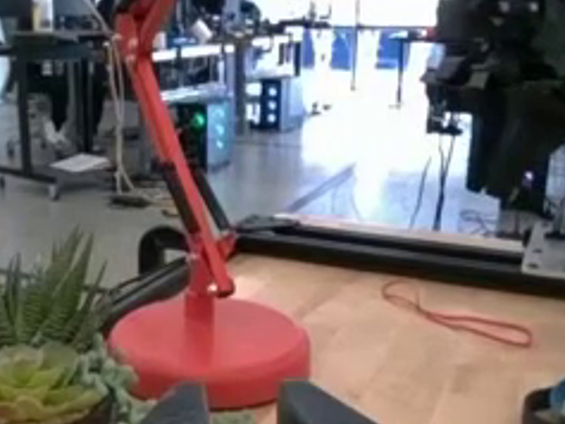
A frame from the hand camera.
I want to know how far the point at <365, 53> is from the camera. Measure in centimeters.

465.5 cm

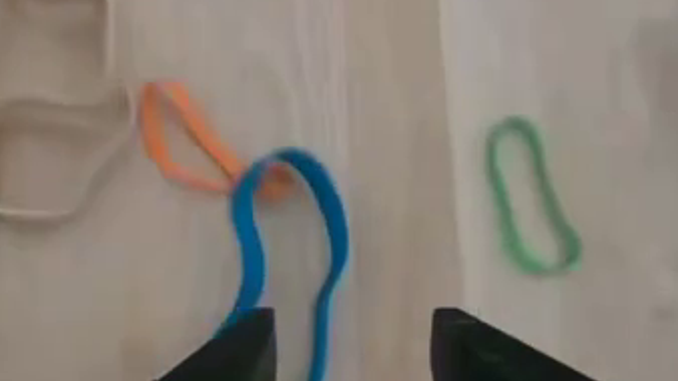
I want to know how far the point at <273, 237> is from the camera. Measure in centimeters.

25.6 cm

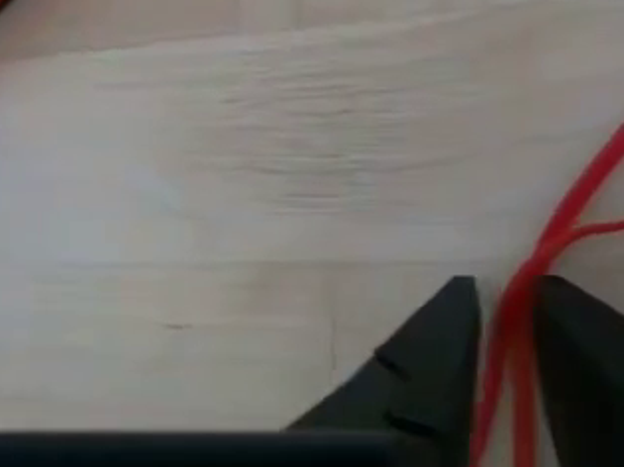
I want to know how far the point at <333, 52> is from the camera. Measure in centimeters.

11.1 cm

